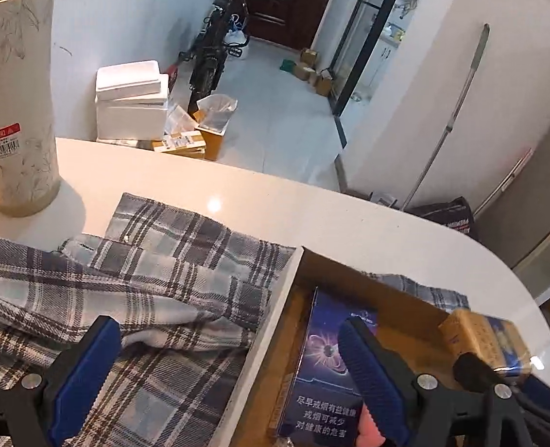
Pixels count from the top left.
- I'd like the distance from the camera to the tall cream tumbler at pixel [1, 103]. Use cm.
- 10.7 centimetres.
- In three-dimensional space, how far apart are the plaid shirt at pixel [35, 298] and the bicycle at pixel [215, 35]? Use cm.
- 216.5 centimetres.
- Distance of the bicycle at pixel [215, 35] from the lens? Use cm.
- 177.9 centimetres.
- depth from camera for the plaid shirt at pixel [35, 298]
Use cm.
- 12.2 centimetres.
- Compared to the surface at [74, 397], how much farther from the lens is the surface at [479, 274]? Use cm.
- 28.8 centimetres.
- How much distance separates the camera from the surface at [450, 143]? Use cm.
- 125.7 centimetres.
- I want to know how far the surface at [271, 57] is from the camera. Use cm.
- 292.5 centimetres.
